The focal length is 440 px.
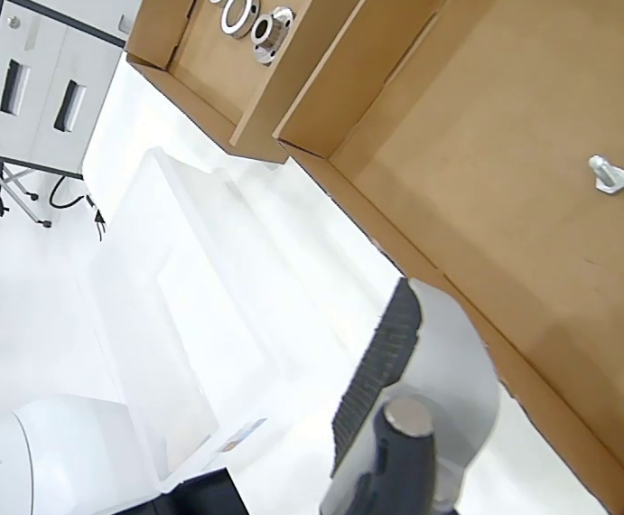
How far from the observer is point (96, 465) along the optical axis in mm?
438

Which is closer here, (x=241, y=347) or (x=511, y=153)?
(x=511, y=153)

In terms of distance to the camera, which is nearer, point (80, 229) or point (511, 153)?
point (511, 153)

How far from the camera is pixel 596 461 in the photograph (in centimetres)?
23.8

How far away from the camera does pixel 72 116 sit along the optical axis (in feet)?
3.13

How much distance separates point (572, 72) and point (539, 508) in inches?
10.24

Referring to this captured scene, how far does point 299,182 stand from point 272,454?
0.26 m

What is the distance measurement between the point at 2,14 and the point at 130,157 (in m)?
0.45

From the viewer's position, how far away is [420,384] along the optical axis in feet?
0.27

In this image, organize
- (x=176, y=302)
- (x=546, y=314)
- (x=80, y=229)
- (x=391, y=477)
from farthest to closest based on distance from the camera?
(x=80, y=229) → (x=176, y=302) → (x=546, y=314) → (x=391, y=477)

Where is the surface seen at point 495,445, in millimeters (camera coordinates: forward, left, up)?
(299, -115, -120)

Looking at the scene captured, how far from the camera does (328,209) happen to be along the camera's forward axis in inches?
16.16

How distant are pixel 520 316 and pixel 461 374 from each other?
0.777 feet

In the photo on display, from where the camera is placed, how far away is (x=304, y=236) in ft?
1.39

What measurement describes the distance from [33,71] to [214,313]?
29.80 inches

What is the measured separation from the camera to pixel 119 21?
913 mm

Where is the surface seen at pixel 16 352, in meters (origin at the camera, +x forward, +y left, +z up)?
(2.669, 2.127, -0.683)

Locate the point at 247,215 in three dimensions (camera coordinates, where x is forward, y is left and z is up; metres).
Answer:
(0.464, 0.071, 0.044)

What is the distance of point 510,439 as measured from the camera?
0.965ft

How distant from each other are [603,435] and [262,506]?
286 millimetres

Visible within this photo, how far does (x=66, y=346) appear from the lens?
2189mm

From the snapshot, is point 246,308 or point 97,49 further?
point 97,49

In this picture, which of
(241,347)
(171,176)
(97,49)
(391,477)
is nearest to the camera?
(391,477)
